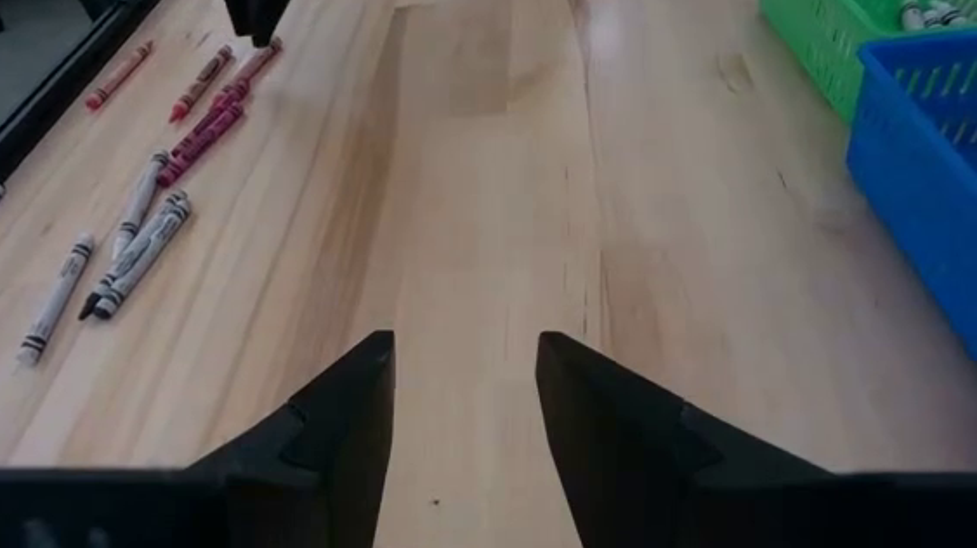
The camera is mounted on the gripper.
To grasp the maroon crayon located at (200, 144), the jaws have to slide left.
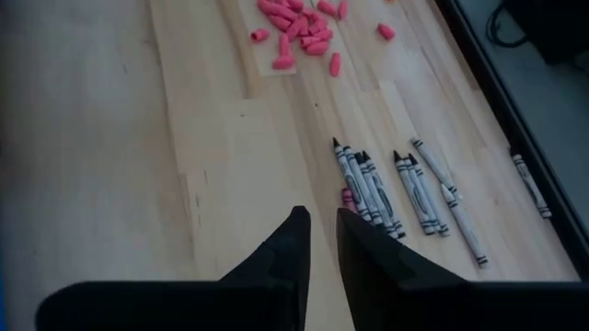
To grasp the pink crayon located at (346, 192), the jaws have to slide right.
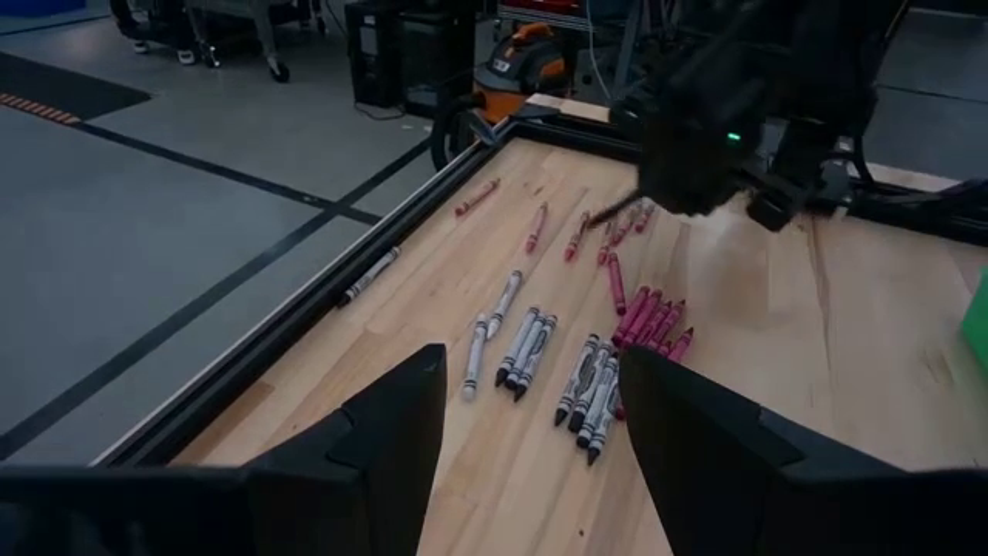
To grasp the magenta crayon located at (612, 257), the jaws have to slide right.
